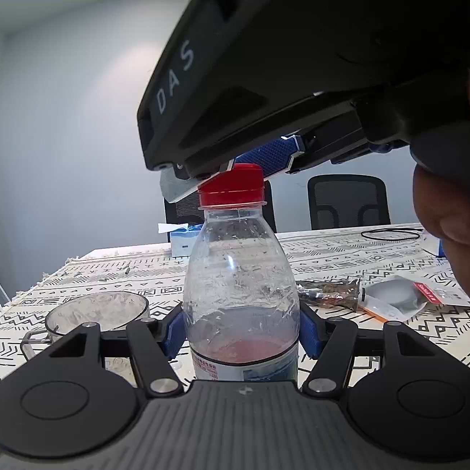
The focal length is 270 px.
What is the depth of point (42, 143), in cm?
159.5
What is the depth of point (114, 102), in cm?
166.7
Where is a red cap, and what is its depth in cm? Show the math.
Pixel: (238, 186)
Edges: (198, 188), (263, 182)
Apparent size = sqrt((263 - 198)^2 + (188 - 182)^2) = 65 px
Actual size: about 2.8 cm
Distance from the camera = focal length * actual size / apparent size = 270 * 2.8 / 65 = 11.6 cm
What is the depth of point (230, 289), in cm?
10.8
